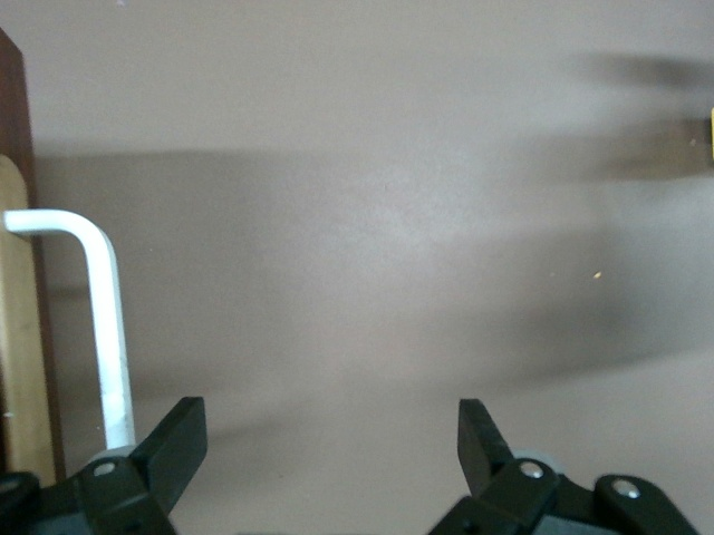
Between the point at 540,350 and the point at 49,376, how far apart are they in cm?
34.0

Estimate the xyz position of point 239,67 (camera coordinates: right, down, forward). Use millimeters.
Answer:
(-91, -155, 324)

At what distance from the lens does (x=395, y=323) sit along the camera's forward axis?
338 mm

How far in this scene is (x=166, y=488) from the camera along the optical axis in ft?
0.396

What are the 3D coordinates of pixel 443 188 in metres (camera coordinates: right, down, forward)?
(0.068, -0.069, 0.356)

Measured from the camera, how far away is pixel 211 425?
0.304 metres

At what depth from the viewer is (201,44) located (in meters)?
0.318

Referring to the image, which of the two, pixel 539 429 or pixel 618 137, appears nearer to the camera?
pixel 539 429

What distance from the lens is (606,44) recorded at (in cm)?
40.3

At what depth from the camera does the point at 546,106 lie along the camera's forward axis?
15.09 inches

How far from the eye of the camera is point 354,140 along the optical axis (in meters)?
0.341

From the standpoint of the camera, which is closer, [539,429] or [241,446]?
[241,446]

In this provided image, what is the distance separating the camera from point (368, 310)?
33.4cm

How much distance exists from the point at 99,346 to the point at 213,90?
233mm

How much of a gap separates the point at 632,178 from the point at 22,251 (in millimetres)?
455

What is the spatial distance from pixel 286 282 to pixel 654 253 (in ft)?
1.113

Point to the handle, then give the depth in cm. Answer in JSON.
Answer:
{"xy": [106, 323], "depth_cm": 15.2}

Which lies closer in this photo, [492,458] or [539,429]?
[492,458]
